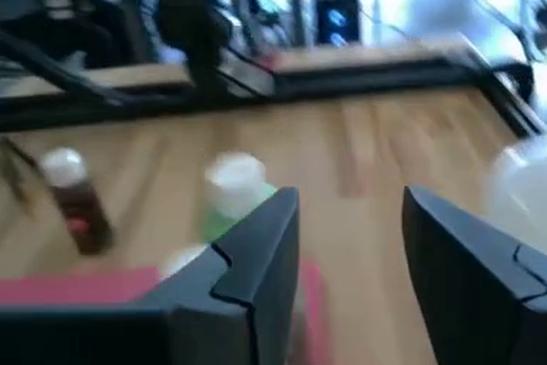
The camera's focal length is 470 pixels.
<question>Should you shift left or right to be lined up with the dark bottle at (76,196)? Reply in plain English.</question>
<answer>Confirmed: left.</answer>
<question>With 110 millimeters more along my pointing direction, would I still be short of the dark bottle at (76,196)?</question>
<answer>Yes.</answer>
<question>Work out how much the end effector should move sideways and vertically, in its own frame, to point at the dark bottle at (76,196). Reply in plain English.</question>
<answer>It's 212 millimeters to the left and 132 millimeters down in the gripper's frame.</answer>
